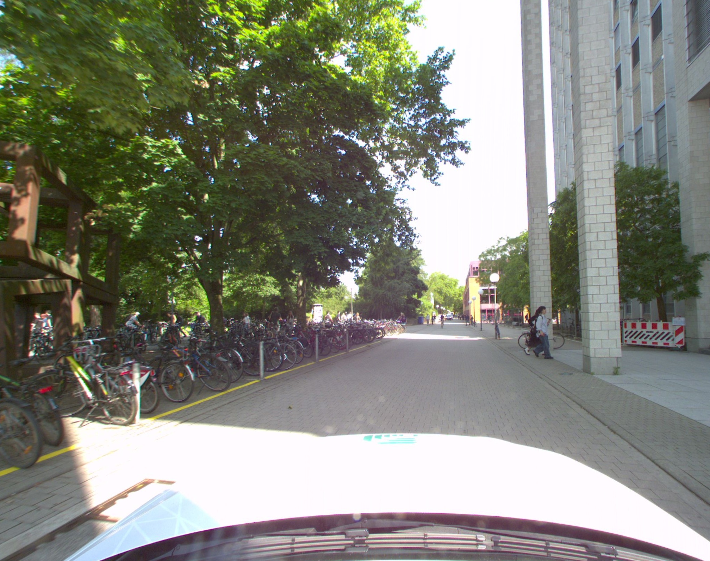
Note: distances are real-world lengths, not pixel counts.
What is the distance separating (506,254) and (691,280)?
3642 cm

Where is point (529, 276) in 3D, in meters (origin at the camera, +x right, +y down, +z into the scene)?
(7.00, -0.13, 13.05)

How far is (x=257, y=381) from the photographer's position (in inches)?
288

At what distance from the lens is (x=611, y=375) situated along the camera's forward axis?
6.85 m

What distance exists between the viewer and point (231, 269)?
8814mm

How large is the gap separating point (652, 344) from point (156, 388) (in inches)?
683

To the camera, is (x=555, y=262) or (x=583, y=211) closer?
(x=583, y=211)

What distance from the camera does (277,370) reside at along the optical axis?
856 centimetres

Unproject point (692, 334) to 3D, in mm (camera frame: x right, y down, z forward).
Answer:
(12198, 1897, 11140)

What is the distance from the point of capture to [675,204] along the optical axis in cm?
1390

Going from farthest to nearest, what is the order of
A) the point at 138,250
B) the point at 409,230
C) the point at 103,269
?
1. the point at 409,230
2. the point at 103,269
3. the point at 138,250

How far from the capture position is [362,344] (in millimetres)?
16711

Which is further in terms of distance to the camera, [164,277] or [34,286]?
[164,277]

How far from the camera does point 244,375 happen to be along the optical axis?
24.7 feet

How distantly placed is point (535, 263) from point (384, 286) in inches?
1221

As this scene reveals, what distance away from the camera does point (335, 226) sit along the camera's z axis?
31.1 feet

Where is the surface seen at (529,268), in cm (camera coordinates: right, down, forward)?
(699, -46, 1307)

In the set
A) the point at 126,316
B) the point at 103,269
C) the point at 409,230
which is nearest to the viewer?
the point at 103,269

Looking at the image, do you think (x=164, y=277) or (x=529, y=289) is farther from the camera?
(x=164, y=277)

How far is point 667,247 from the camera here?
1159 cm

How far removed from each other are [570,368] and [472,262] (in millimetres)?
62653

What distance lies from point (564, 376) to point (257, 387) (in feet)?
21.5

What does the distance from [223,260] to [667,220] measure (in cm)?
1647
